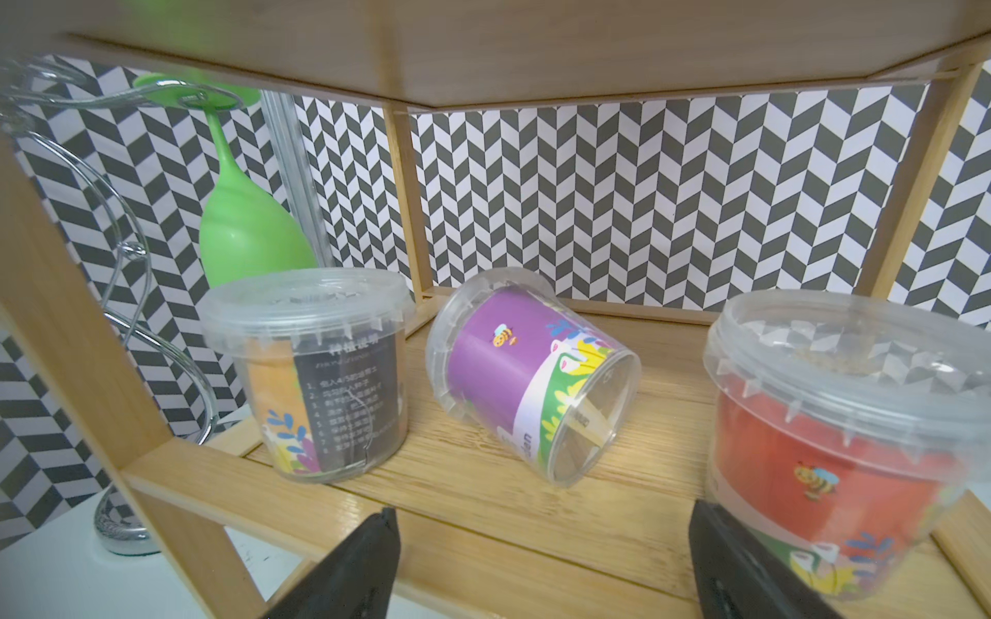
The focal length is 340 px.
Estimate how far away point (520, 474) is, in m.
0.14
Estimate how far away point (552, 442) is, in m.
0.12
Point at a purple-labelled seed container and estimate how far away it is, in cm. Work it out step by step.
Pixel: (528, 370)
Edges: (487, 428), (573, 312)
Size in pixels = sqrt((573 - 487)^2 + (428 - 312)^2) = 144 px
Actual size: about 5.7 cm
Distance = focal length * actual size / size in pixels = 340 * 5.7 / 144 = 13.5 cm
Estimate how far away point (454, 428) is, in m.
0.17
